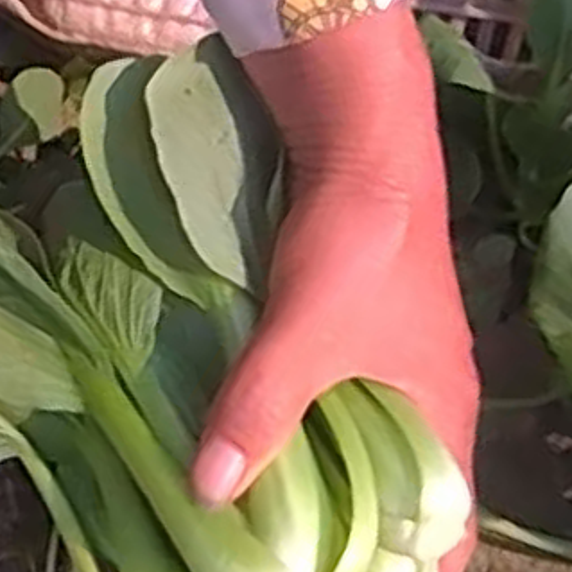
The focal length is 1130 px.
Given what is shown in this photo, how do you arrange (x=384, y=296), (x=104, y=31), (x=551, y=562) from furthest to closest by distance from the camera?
(x=104, y=31), (x=551, y=562), (x=384, y=296)

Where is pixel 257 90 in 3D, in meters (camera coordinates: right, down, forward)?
(-0.009, -0.060, 0.342)

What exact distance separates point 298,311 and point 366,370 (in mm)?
26

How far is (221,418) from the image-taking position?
0.942ft

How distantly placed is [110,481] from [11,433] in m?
0.033

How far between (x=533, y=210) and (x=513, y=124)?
1.91 inches

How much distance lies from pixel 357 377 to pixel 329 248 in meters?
0.035

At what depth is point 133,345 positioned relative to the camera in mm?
316

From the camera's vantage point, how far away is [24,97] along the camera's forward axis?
51.0 cm

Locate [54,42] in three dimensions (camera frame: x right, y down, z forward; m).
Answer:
(-0.110, -0.116, 0.525)

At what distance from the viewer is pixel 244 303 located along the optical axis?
0.310 m

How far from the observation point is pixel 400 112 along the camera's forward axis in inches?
12.24

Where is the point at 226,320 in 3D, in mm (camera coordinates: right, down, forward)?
(-16, 9, 311)

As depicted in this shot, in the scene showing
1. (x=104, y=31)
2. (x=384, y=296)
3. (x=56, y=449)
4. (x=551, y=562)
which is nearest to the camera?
(x=384, y=296)

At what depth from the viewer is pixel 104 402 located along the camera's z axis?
0.317m

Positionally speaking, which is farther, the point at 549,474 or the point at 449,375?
the point at 549,474

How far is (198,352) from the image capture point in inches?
12.65

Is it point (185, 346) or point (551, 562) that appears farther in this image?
point (551, 562)

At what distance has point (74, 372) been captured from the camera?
1.065 feet

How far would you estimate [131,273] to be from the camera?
32.1 cm

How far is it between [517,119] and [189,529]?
24.2cm

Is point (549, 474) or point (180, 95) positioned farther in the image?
point (549, 474)

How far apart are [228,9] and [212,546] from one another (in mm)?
146
